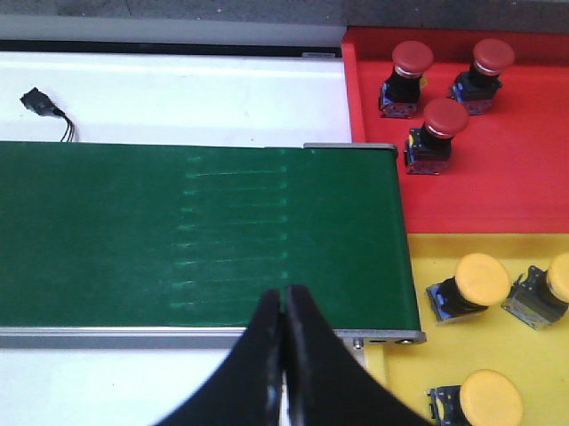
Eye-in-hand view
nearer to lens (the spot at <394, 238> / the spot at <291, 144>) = spot at <394, 238>
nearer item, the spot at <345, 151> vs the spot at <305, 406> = spot at <305, 406>
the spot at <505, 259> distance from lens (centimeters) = 39.2
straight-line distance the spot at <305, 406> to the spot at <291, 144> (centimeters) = 39.7
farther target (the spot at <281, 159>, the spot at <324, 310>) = spot at <281, 159>
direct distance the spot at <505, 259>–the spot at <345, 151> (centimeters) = 17.6
